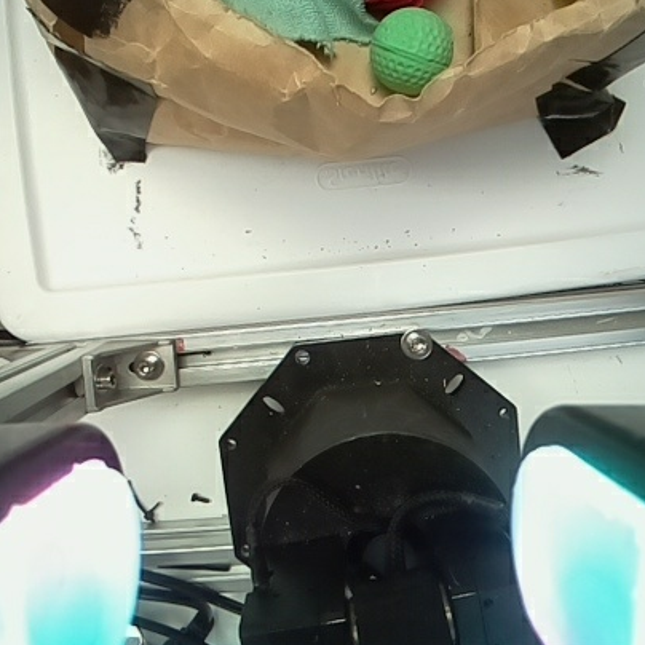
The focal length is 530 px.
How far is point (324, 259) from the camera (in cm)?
28.2
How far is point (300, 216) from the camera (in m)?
0.283
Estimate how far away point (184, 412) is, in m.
0.284
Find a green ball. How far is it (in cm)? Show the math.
Position in the image: (414, 42)
Edge pixels: (378, 80), (439, 19)
Span in the image = √((439 − 378)² + (80 − 19)²) = 86 px
True span ≈ 4.0 cm
Distance = focal length × true span ÷ span in the image = 530 × 4.0 ÷ 86 = 24.7 cm
